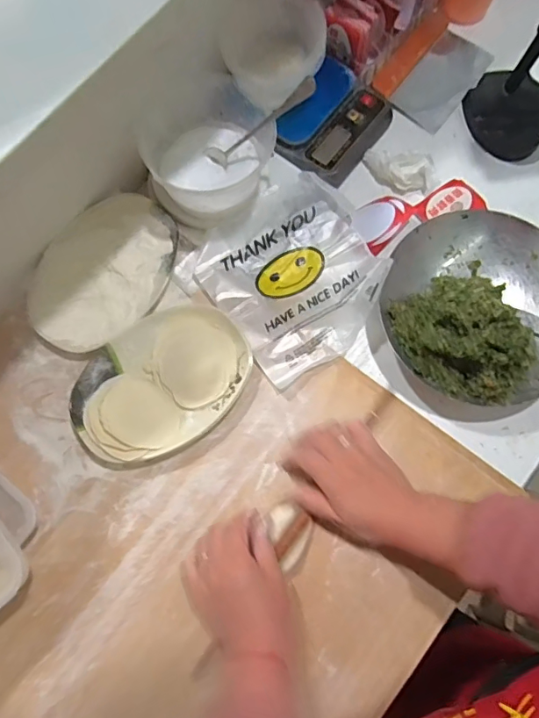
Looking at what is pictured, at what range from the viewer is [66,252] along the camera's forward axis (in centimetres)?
56.8

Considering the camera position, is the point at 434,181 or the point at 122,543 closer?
the point at 122,543

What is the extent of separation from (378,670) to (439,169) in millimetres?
585

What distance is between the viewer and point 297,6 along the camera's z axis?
22.71 inches

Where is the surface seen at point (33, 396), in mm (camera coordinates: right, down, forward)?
(-263, 42, 546)

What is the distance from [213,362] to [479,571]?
1.012 feet

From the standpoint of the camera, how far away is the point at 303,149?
619 mm

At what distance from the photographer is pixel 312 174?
23.72 inches

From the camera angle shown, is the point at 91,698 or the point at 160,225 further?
the point at 160,225

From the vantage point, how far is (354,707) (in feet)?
1.552

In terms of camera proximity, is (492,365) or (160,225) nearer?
(492,365)

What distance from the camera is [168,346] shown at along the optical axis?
538 millimetres

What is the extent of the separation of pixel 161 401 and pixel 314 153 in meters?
0.357

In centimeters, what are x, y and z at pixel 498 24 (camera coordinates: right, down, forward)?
(31.4, -46.0, 70.2)

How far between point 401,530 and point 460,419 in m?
0.173

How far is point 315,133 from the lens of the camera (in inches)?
24.44

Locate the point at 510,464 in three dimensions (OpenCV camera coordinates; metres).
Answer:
(0.263, 0.116, 0.553)

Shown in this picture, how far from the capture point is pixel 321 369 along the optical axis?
56.0cm

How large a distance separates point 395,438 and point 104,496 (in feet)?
1.036

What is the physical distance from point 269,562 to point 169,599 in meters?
0.115

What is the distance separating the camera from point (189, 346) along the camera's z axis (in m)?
0.535
